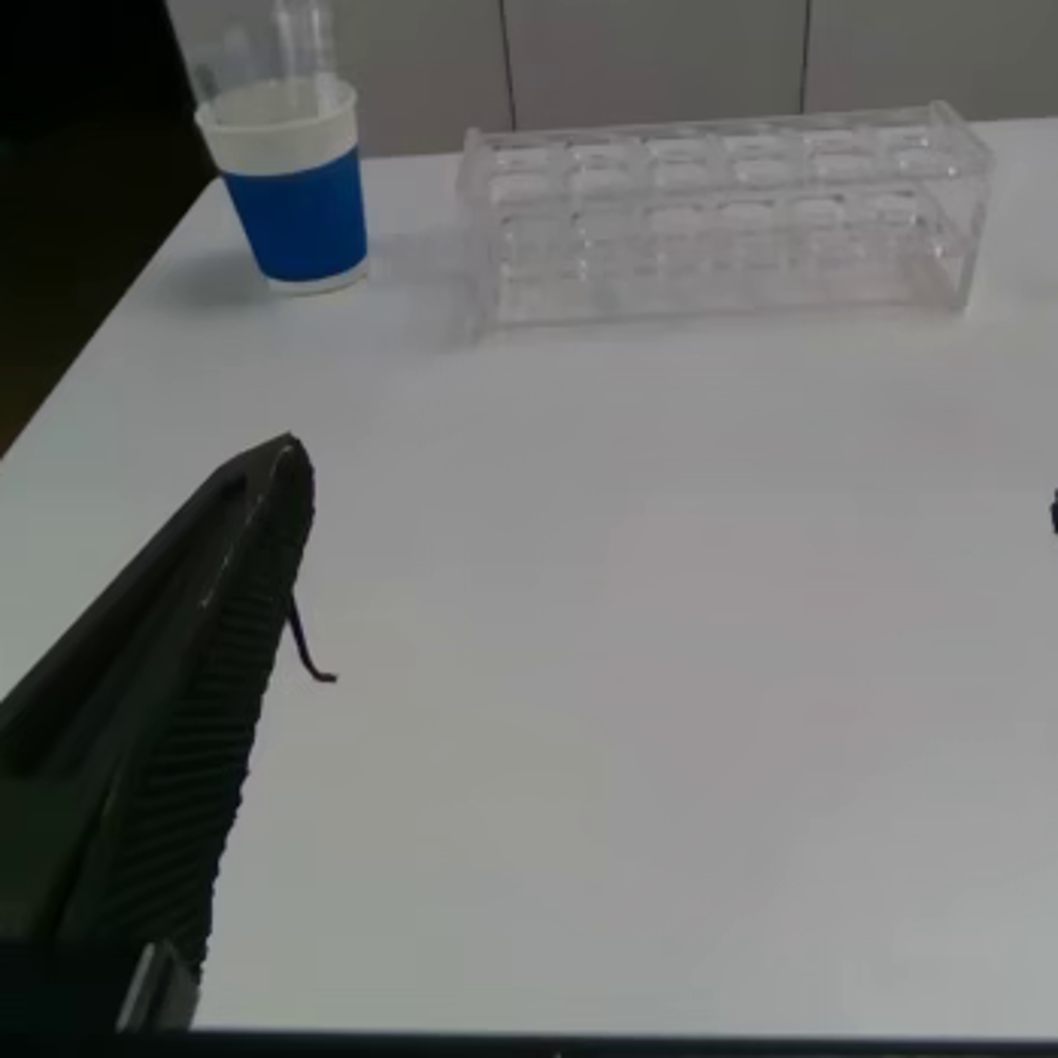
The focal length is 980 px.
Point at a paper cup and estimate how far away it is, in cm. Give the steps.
Pixel: (289, 162)
Edge pixels: (273, 82), (292, 293)
Apparent size = sqrt((292 - 273)^2 + (293 - 82)^2) = 212 px
Physical size ≈ 10.4 cm
Distance from the camera = focal length * physical size / apparent size = 980 * 10.4 / 212 = 48.1 cm
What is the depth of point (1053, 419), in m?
0.400
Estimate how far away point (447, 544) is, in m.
0.365
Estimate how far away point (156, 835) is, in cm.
7.7
